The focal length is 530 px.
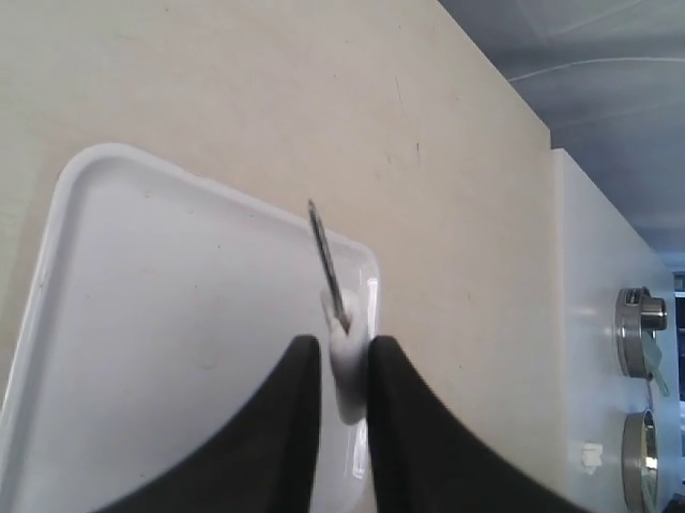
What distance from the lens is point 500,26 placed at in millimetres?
787

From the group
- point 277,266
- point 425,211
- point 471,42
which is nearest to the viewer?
point 277,266

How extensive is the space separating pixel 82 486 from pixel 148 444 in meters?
0.03

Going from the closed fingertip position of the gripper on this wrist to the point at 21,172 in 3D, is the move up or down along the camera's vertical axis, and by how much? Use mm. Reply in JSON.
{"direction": "up", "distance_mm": 58}

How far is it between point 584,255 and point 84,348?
3.005 ft

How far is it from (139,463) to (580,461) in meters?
0.81

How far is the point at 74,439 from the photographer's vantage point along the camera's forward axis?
0.770 ft

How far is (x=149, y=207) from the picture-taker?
0.898 ft

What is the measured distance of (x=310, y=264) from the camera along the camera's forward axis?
0.37m

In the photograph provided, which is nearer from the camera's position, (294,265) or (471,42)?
(294,265)

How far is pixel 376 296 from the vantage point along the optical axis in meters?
0.42

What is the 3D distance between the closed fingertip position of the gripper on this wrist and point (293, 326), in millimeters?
237

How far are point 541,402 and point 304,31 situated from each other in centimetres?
60.1

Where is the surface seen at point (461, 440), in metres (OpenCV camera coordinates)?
(0.017, 0.030, 0.077)

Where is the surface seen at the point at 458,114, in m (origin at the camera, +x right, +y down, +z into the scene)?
(0.135, -0.136, 0.608)

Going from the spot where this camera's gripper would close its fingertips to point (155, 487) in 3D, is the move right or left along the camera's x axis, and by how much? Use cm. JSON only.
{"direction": "left", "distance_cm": 2.3}

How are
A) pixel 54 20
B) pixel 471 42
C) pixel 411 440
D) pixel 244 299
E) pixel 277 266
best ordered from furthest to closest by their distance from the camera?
pixel 471 42 > pixel 277 266 > pixel 244 299 > pixel 54 20 > pixel 411 440

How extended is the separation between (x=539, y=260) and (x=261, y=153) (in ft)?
1.91

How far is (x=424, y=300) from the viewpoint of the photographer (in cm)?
50.3

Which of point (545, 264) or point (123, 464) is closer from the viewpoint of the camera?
point (123, 464)

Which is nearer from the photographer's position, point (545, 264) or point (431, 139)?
point (431, 139)

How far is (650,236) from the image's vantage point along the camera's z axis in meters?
1.66

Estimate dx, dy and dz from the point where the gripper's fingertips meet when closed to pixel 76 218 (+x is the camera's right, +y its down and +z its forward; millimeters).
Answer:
(-122, -38, 123)

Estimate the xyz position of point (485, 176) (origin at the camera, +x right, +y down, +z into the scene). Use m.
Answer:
(0.179, -0.069, 0.656)

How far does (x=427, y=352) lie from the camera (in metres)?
0.50

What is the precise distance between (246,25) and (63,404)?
0.808ft

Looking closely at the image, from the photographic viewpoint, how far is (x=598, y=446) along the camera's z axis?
0.90 m
